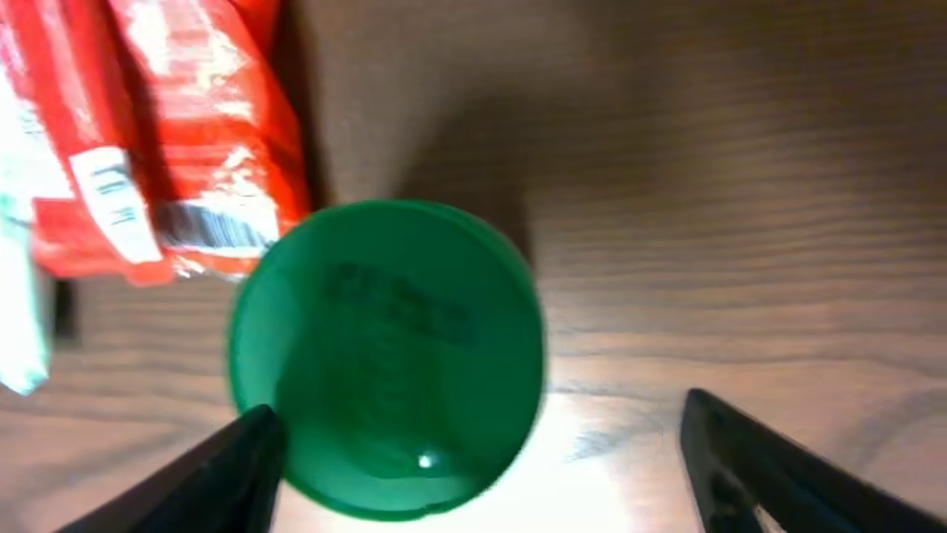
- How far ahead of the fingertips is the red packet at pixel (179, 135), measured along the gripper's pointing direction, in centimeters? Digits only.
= 7.7
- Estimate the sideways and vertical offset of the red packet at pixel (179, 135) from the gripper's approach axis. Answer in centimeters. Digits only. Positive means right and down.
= [-8.9, -4.6]
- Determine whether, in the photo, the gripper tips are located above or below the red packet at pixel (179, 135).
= below
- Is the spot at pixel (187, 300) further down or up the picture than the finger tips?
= up
